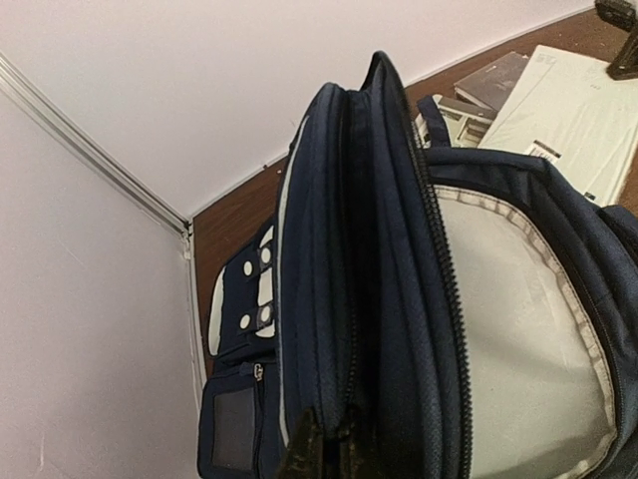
Operator: Where along the depth axis is the spot at (95, 53), counting from the camera?
Robot: 376 millimeters
Operator: Where along the depth axis is the spot at (198, 144), counting from the camera?
Robot: 560 millimeters
Operator: Where along the depth axis is the spot at (220, 219), counting from the camera?
Robot: 593 millimeters
Operator: Where along the depth axis is the spot at (169, 438), counting from the camera?
Robot: 363 millimeters
Operator: Where along the depth axis is the spot at (141, 440), counting from the camera?
Robot: 322 millimeters
Operator: Where along the depth axis is the spot at (237, 158), counting from the camera?
Robot: 606 millimeters
Operator: Is the spot at (509, 139) more than 600 millimeters from where the picture was taken? True or false?
Robot: false
